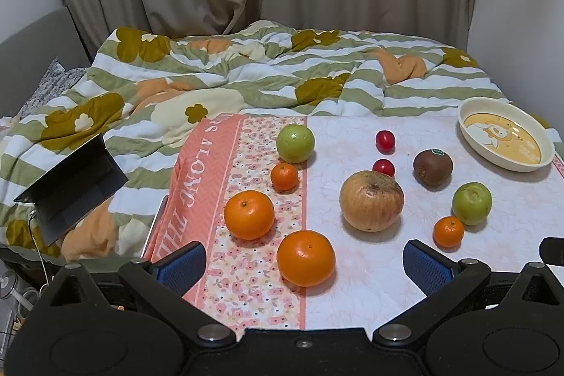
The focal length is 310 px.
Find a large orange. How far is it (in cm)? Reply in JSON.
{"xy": [304, 256], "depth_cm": 28.6}
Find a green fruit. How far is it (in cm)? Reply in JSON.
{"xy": [295, 142], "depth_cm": 41.8}
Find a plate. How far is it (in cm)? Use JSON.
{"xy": [503, 133], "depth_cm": 48.6}
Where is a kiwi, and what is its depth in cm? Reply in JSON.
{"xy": [432, 164], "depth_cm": 38.7}
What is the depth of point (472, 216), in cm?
33.1
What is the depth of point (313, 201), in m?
0.393
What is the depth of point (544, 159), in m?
0.417
